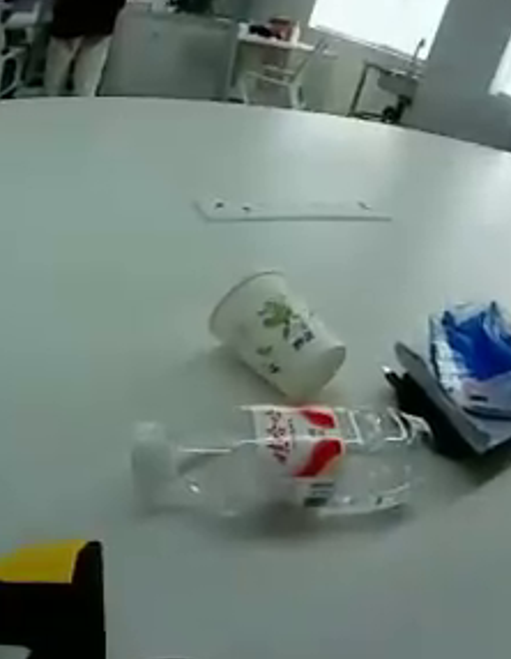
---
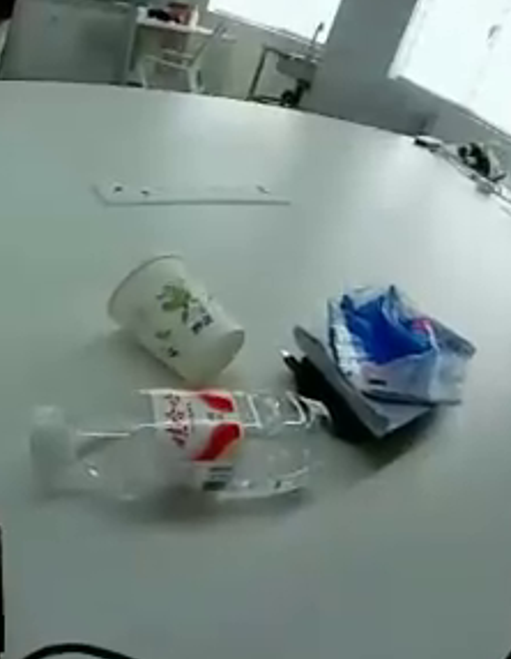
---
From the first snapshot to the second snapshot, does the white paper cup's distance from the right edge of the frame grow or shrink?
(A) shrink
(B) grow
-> B
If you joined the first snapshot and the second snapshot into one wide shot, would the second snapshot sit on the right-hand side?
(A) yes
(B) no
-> A
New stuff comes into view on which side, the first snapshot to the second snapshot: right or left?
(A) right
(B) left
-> A
